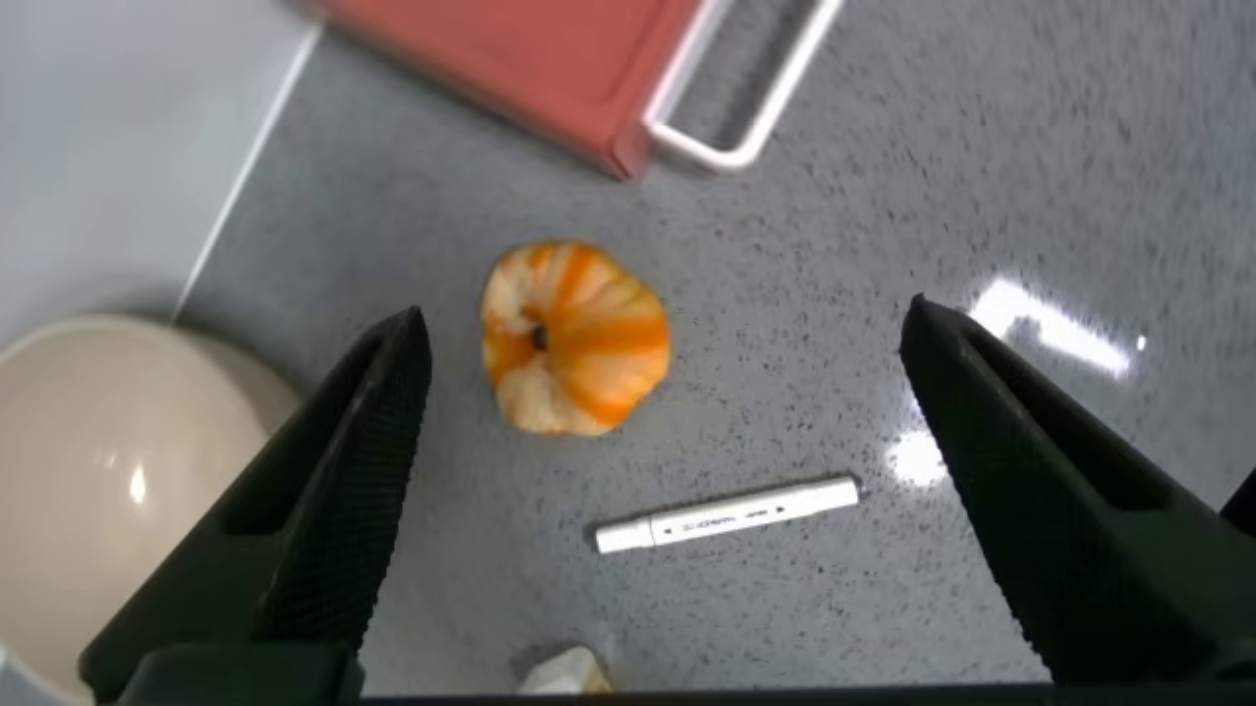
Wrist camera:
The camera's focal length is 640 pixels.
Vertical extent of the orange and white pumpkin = 0.049 metres
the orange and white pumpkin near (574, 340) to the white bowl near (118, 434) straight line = 0.279 metres
